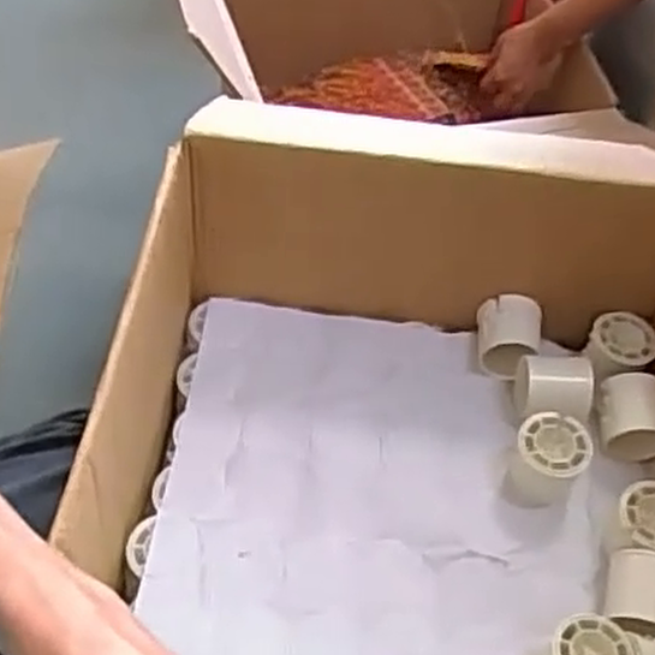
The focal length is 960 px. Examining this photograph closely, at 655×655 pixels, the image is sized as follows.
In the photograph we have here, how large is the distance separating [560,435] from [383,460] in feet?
0.46

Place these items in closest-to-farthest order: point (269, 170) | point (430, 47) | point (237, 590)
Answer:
point (237, 590) → point (269, 170) → point (430, 47)

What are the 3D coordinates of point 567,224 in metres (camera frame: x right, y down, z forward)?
(0.188, -0.081, 0.755)

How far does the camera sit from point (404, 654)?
2.170 feet

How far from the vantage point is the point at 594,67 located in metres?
1.28

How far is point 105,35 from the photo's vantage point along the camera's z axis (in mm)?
1786

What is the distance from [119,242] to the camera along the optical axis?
1.24 metres

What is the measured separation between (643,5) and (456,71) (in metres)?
0.26

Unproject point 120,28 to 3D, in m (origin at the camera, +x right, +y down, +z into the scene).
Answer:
(-0.371, -0.536, 1.764)

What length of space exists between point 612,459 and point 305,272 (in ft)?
0.98

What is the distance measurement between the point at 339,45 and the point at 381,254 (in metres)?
0.72

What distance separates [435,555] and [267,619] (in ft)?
0.44

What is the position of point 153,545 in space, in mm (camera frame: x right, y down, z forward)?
(-124, 154, 679)

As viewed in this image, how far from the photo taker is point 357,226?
785 mm

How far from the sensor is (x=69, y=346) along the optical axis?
1.11 metres

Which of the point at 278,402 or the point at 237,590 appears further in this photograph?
the point at 278,402

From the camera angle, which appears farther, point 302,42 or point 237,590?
point 302,42

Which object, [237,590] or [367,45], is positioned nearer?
[237,590]

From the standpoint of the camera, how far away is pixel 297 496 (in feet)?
2.38

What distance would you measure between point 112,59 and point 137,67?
0.06 metres

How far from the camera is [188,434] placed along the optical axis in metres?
0.76

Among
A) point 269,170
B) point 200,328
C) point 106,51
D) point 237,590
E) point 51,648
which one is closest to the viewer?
point 51,648

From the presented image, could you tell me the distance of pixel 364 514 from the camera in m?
0.72
